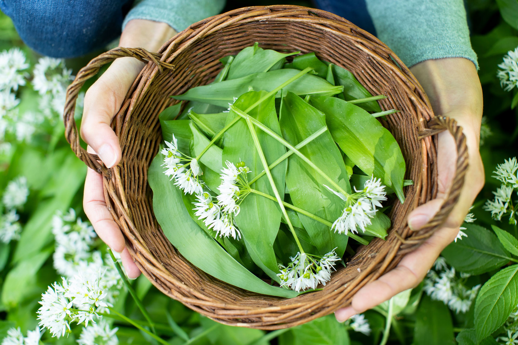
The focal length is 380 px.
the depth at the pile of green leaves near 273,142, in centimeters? about 33.1 cm
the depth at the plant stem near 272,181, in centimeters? about 30.9 cm
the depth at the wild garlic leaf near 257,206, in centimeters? about 31.9 cm
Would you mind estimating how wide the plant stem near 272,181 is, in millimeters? about 4 mm
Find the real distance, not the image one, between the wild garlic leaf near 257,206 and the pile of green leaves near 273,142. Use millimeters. about 57 mm
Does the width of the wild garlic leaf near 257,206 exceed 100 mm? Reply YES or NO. NO
